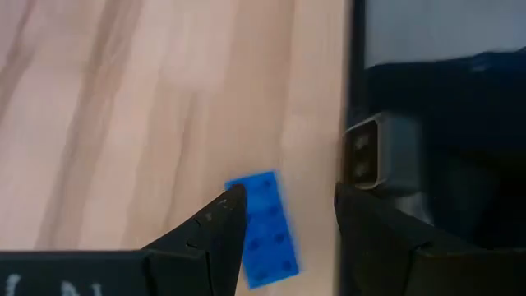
how far the blue block from gripper fingers
(in centimeters) A rough figure will do. Use a full sentence.
Answer:
The gap from the gripper tips to the blue block is around 6cm.
